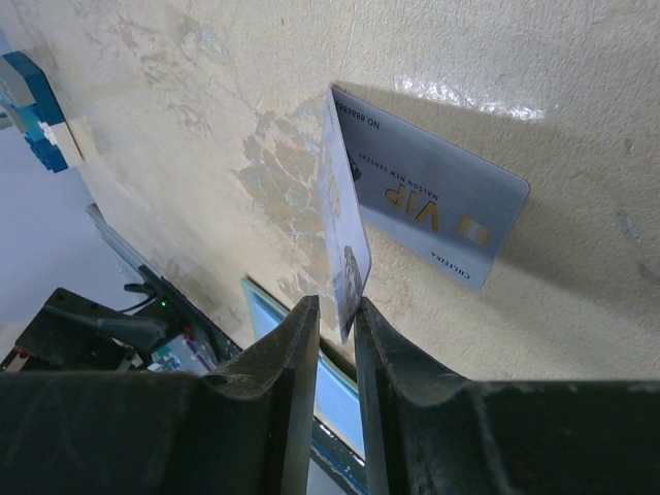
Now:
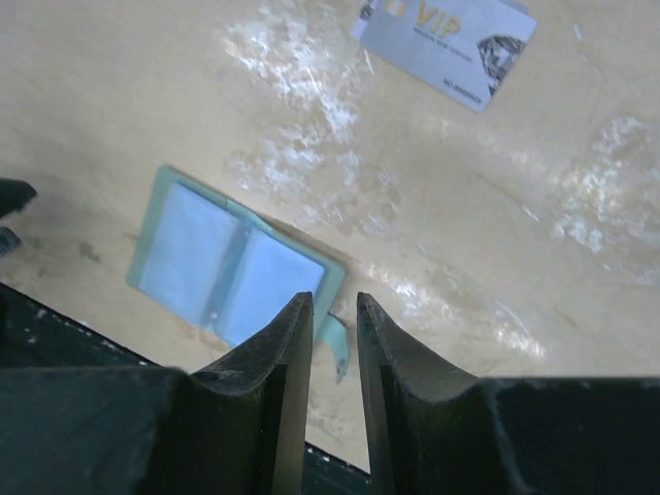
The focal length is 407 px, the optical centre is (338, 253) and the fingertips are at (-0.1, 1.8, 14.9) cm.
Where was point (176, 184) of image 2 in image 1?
[252, 294]
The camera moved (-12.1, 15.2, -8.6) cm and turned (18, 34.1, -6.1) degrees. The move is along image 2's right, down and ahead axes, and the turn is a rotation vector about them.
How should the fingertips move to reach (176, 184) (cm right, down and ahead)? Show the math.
Same point in image 1: (252, 294)
Lens distortion: small
Without the rotation = (252, 294) rotated by (-18, -34.1, 6.1) degrees = (-136, 455)
Parallax in x = -136 - 176 = -312 px
Pixels from centre = -136 - 338 = -474 px
Depth = (focal length * move right - pixels from centre * move ahead) / parallax = (407 * (-12.1) - (-474) * (-8.6)) / (-312) = (-4924.7 - 4076.4) / (-312) = -9001.1 / (-312) = 28.8 cm
Right of the camera = (x - centre x) * depth / focal length = (176 - 338) * 28.8 / 407 = -11.5 cm
Down from the camera = (y - centre y) * depth / focal length = (184 - 253) * 28.8 / 407 = -4.9 cm
Offset = (right, down, depth) - fingertips = (-11.5, -4.9, 28.8) - (-0.1, 1.8, 14.9) = (-11.4, -6.7, 13.9) cm
Between the fingers? no
